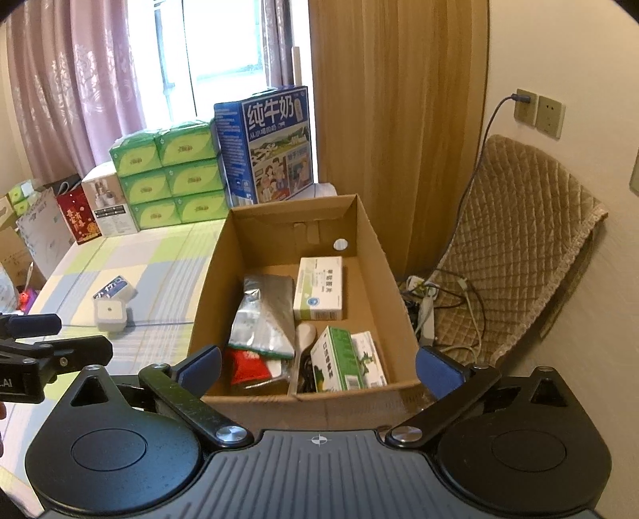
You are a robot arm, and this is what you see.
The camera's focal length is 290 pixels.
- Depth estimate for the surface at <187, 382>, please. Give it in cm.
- 9 cm
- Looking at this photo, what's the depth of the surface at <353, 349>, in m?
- 0.34 m
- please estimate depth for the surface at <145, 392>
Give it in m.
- 0.07 m
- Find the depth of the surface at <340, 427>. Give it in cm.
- 27 cm
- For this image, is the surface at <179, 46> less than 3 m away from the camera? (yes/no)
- Yes
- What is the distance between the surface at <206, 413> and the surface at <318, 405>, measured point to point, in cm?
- 19 cm
